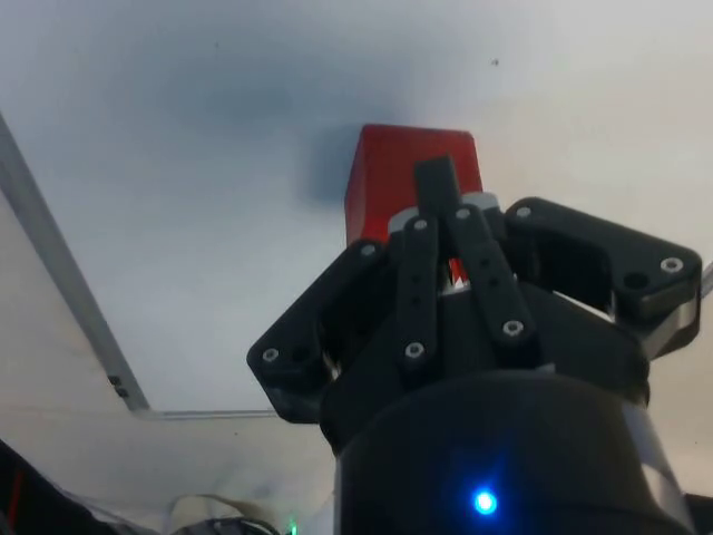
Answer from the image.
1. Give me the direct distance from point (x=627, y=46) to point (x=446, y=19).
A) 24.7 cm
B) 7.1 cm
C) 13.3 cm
B)
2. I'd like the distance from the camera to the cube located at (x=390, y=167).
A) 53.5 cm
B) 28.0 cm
B)
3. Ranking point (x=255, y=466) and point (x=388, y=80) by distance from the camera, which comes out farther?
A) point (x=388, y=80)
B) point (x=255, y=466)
B)
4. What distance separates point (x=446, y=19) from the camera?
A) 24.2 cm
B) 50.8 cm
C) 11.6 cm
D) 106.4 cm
A)
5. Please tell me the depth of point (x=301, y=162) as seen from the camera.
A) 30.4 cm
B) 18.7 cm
A)
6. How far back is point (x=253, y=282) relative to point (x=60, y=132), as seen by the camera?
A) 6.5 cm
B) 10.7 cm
B)
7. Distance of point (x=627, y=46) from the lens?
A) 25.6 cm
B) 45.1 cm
A)
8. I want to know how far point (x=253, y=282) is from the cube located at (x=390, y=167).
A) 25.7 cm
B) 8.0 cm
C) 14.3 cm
C)
